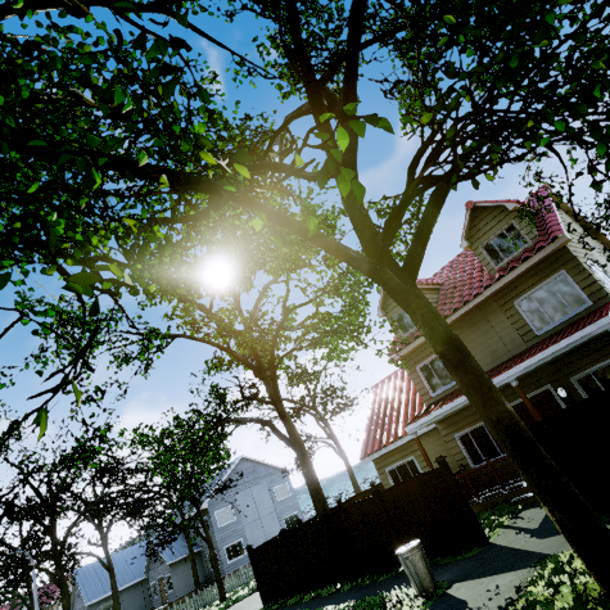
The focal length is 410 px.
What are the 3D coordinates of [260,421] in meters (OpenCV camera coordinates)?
(-2.31, 5.91, 21.88)

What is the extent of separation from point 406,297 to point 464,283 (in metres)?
10.9

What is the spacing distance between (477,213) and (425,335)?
33.2 ft

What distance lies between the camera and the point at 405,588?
1054cm

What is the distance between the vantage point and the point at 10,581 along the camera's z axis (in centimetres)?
2672

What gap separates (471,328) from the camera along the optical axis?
631 inches

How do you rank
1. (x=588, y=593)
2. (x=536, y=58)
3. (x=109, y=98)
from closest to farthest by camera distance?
(x=109, y=98)
(x=588, y=593)
(x=536, y=58)

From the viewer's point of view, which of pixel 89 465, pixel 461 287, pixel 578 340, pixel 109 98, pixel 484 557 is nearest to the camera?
pixel 109 98

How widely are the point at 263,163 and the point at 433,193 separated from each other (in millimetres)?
4184

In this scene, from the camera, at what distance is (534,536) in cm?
986

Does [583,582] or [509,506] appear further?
[509,506]

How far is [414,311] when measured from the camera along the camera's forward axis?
735cm

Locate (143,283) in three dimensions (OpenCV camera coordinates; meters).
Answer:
(-2.22, -0.33, 5.64)

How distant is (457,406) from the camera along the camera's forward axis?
14534mm

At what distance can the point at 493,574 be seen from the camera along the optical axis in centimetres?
885

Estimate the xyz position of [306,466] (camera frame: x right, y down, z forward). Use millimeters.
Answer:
(75, 7634, 20456)

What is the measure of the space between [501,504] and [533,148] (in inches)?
481

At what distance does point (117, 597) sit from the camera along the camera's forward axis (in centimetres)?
3676

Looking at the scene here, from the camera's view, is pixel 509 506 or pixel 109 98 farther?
pixel 509 506

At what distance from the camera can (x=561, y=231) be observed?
1321 centimetres

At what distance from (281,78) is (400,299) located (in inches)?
429

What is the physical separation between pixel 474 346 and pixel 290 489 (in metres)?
36.6

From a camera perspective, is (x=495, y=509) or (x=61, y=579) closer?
(x=495, y=509)
